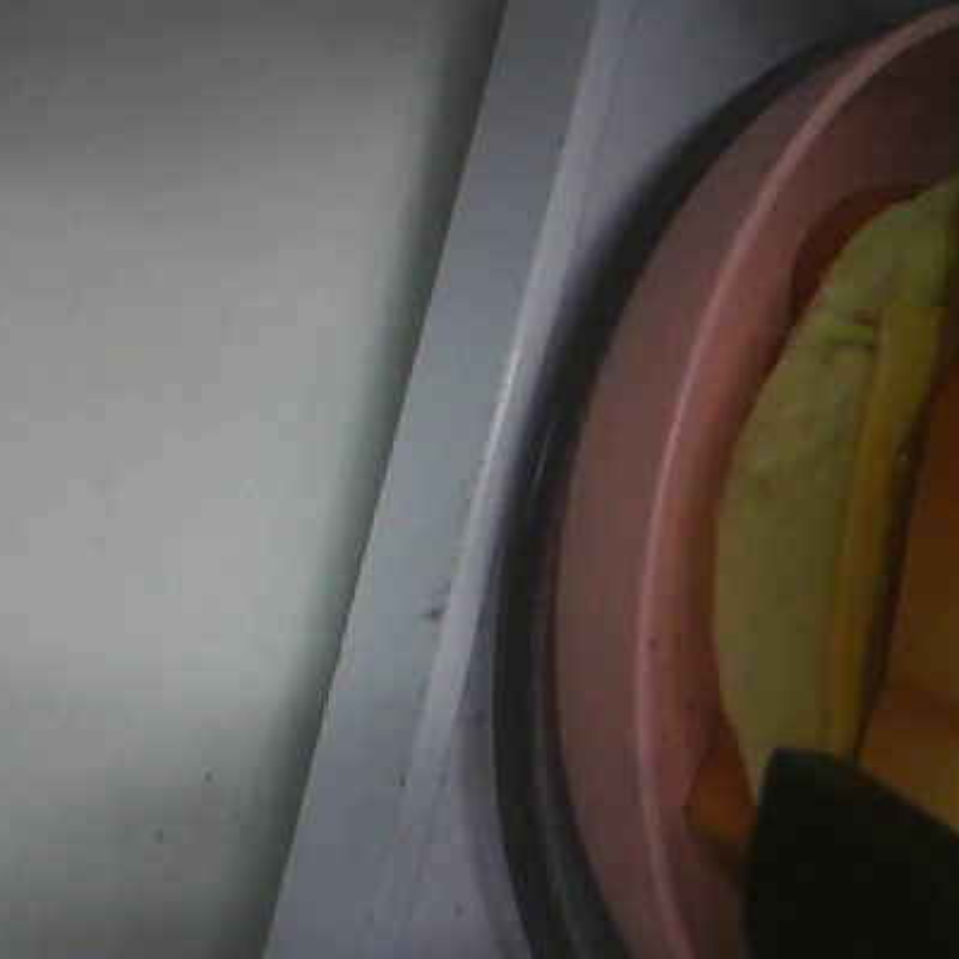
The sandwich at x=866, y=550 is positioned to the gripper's right.
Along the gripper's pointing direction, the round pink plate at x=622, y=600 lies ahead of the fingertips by 6 centimetres.
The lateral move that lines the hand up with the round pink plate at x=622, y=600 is 4 centimetres right.
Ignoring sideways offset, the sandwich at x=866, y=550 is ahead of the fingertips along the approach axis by 10 centimetres.
